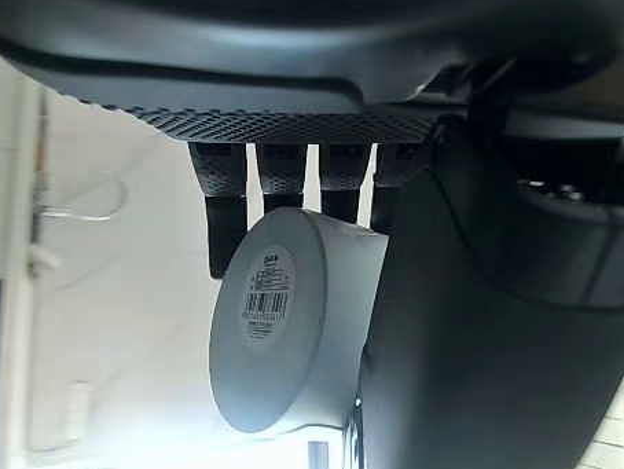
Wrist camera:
Relative to the camera, point <461, 387> sits at a depth of 2.6 inches.
The distance from the camera to point <345, 79> is 2.4 inches.
The segment joining point <461, 387> and point <345, 79> has a length of 2.0 inches.
The range from the camera to point <370, 110> is 3.2 inches.
Along the camera's viewing axis, point <444, 405> is 2.6 inches out.
Judging by eye, point <393, 461> is 2.8 inches from the camera.
The distance of point <370, 110> from point <393, 461> is about 2.5 inches.
